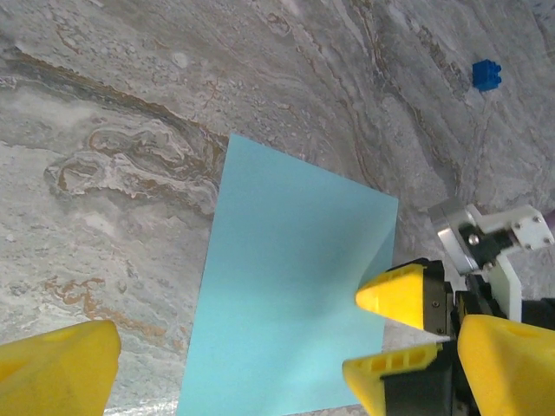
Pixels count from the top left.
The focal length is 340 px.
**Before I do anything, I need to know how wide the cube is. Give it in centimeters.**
3.4 centimeters

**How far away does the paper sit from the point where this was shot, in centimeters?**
26.4 centimeters

